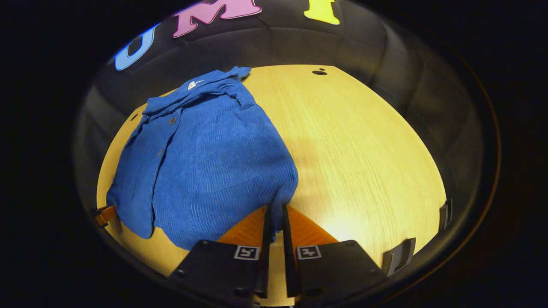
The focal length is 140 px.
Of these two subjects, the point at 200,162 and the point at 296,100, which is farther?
the point at 296,100

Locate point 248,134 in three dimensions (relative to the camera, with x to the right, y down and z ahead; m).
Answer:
(-0.041, -0.038, 0.198)

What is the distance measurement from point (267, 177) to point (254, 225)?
6.8 centimetres

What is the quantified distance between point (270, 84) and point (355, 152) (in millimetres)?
290

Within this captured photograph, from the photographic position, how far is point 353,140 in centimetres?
18.8

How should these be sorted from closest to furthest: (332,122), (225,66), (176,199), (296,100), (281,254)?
(281,254) < (176,199) < (332,122) < (296,100) < (225,66)

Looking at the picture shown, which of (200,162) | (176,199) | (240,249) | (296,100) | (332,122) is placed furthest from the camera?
(296,100)

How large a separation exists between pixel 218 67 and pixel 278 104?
0.434m

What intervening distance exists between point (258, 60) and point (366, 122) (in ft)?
1.637

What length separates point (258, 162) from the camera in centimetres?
17.0

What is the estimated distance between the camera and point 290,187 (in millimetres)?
147

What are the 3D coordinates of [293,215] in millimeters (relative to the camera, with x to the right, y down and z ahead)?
(17, 60, 115)

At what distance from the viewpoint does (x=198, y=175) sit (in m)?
0.162

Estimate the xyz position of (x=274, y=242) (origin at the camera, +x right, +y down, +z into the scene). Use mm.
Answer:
(-1, 99, 116)

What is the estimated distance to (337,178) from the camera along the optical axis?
0.155m

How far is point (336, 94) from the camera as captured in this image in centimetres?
27.5

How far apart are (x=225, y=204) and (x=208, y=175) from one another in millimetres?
51

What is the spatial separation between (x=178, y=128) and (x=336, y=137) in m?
0.301

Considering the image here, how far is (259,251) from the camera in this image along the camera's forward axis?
0.204 feet

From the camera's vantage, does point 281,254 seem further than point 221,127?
No

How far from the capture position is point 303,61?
0.443 metres

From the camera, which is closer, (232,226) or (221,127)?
(232,226)

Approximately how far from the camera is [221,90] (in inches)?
11.07
